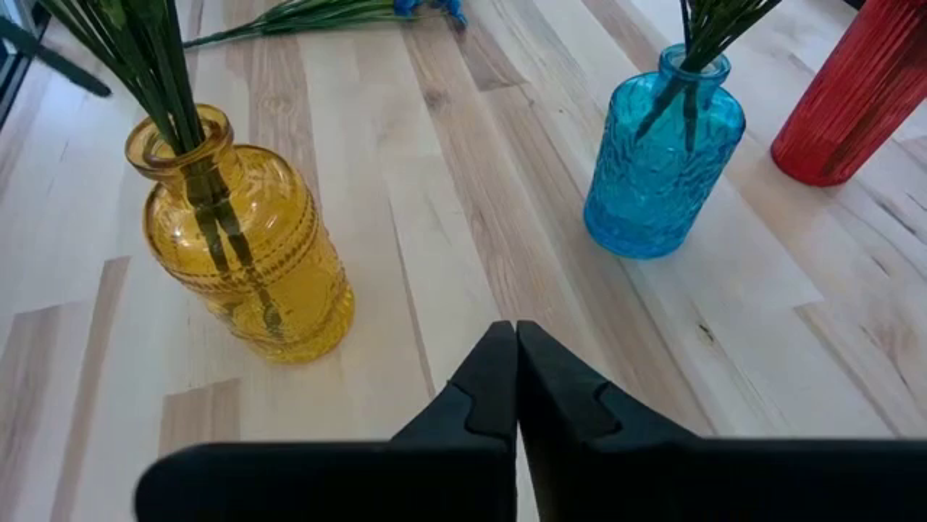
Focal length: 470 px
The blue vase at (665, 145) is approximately 5.9 cm in width.
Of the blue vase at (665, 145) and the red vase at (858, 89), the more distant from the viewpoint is the red vase.
